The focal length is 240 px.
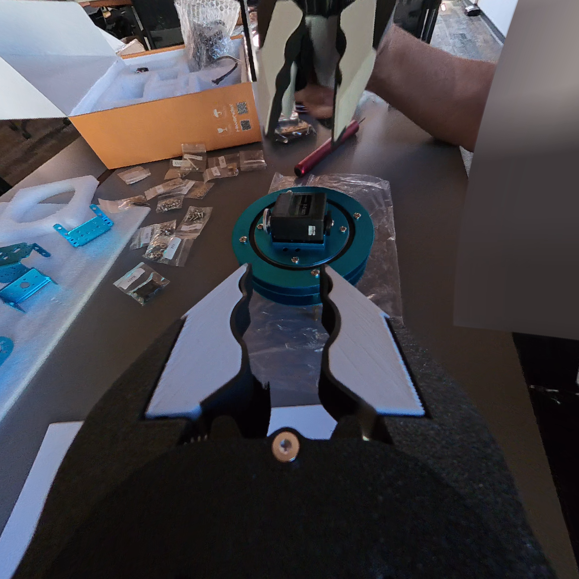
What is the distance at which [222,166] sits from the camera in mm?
407

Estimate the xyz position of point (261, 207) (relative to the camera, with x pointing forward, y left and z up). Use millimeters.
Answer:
(227, 26, 76)

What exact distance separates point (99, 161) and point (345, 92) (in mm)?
512

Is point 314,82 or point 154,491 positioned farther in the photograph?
point 314,82

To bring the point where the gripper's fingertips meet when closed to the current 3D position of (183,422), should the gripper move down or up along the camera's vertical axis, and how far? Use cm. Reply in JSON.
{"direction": "down", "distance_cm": 4.7}

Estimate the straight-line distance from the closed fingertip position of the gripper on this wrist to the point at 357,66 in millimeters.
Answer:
146

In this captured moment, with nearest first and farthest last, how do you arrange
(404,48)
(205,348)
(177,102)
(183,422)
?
(183,422) < (205,348) < (404,48) < (177,102)

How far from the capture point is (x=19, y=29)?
501 millimetres

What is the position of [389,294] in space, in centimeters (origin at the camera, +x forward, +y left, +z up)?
(25.0, -10.2, -0.5)

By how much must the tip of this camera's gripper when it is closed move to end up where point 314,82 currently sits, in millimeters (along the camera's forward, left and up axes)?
(87, -25, 190)

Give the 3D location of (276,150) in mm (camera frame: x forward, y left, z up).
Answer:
(425, 23, 244)

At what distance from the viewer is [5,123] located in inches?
106.54

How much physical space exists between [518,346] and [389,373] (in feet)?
1.33

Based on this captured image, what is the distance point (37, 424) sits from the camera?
0.692 ft

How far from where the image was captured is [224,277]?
0.924 feet

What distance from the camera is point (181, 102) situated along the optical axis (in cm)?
37.7

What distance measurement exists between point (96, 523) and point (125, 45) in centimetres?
350.2

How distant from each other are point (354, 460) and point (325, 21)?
29.1 cm

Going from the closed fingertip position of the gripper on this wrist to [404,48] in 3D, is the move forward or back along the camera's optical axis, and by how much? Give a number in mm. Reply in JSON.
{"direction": "forward", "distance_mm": 139}

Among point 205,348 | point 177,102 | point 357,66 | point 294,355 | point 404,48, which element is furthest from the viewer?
point 177,102

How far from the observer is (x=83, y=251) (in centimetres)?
32.3

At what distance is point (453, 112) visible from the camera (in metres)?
0.33

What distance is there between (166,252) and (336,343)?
284 mm

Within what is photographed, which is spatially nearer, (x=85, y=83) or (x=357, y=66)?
(x=357, y=66)

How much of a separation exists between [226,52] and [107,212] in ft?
1.38

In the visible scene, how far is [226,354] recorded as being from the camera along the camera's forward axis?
0.08 metres

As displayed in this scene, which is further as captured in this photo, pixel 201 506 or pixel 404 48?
pixel 404 48
